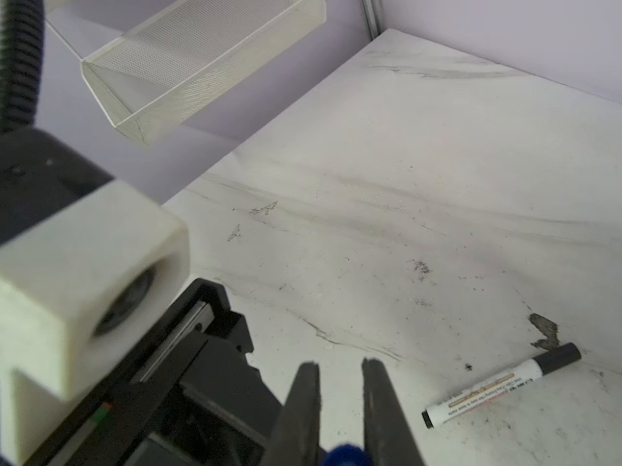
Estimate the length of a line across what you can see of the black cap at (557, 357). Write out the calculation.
Physical span: about 3.4 cm
Opposite edges: (539, 366), (578, 349)
Apparent span = sqrt((578 - 539)^2 + (366 - 349)^2) = 43 px
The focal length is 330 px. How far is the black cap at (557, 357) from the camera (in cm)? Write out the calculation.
Distance from the camera = focal length * physical span / apparent span = 330 * 3.4 / 43 = 26.1 cm
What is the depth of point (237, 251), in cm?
46.8
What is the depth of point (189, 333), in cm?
12.8
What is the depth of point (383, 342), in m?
0.33
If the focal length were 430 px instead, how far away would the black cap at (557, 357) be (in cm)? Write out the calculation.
Distance from the camera = focal length * physical span / apparent span = 430 * 3.4 / 43 = 34.0 cm
